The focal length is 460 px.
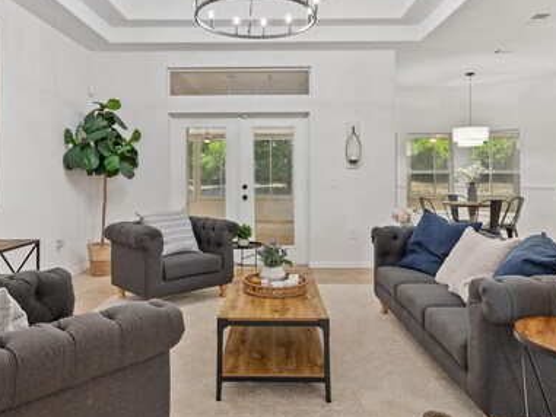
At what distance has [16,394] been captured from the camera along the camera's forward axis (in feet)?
4.21

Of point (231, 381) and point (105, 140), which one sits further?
point (105, 140)

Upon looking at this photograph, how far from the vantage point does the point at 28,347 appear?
132 centimetres

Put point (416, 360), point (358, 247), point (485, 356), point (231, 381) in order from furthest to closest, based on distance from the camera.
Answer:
point (358, 247) → point (416, 360) → point (231, 381) → point (485, 356)

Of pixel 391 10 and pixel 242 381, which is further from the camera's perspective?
pixel 391 10

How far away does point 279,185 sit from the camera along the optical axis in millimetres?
6308

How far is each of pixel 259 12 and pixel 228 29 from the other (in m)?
0.48

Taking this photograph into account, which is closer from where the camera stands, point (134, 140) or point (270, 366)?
point (270, 366)

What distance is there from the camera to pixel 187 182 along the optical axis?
6.21m

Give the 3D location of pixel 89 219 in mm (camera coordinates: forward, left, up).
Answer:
(5952, 2476, -138)

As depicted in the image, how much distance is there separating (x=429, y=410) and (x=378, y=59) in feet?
15.3

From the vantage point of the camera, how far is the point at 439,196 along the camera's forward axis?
31.6ft

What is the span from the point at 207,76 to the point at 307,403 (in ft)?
15.3

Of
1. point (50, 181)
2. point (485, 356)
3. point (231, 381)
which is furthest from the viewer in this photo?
point (50, 181)

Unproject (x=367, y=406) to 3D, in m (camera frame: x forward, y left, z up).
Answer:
(2.59, -0.47, -1.05)

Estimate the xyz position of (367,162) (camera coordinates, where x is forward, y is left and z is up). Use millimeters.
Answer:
(6135, -1157, 616)

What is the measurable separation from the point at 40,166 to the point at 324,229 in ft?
11.5

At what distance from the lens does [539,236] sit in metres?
2.74

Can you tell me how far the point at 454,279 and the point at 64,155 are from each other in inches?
171

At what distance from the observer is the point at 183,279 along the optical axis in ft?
14.0

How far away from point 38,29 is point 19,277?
3432 millimetres

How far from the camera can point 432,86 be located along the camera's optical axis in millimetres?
9047

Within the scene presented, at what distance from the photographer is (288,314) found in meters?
2.68
